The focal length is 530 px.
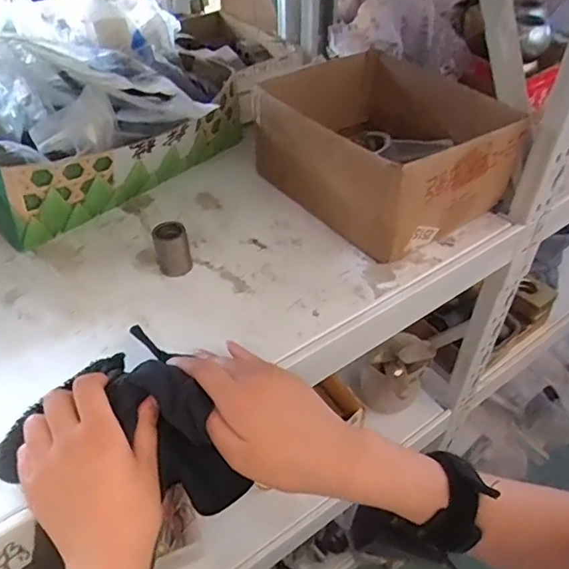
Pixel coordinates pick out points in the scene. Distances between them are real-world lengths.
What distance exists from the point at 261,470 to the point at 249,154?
17.16 inches

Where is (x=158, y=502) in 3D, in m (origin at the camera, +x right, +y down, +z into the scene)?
(-0.081, 0.140, 0.340)

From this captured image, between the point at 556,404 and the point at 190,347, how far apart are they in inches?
36.23

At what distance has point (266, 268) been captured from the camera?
52.7 centimetres

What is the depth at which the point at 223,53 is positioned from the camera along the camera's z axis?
764mm

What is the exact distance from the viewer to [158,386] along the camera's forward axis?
36.6 cm

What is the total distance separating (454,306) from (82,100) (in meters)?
0.625

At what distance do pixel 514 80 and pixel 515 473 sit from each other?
899 mm

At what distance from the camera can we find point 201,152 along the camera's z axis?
25.63 inches

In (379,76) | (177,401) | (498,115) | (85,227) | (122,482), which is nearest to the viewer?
(122,482)

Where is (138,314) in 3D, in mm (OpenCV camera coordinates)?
(-133, 27, 483)

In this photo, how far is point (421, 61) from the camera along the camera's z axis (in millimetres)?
649

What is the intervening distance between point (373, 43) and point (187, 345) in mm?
428

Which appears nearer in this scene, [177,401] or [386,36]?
[177,401]

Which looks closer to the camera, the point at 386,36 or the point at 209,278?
the point at 209,278

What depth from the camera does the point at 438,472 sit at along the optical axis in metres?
0.348

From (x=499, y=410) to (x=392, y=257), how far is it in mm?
792

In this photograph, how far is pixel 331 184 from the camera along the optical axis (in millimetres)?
519

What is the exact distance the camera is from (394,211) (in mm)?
483

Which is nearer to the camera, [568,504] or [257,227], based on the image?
[568,504]

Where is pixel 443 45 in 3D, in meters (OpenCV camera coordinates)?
(0.193, -0.290, 0.646)

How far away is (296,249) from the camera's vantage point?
1.777ft

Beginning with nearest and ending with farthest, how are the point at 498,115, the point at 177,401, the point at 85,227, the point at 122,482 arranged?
1. the point at 122,482
2. the point at 177,401
3. the point at 498,115
4. the point at 85,227
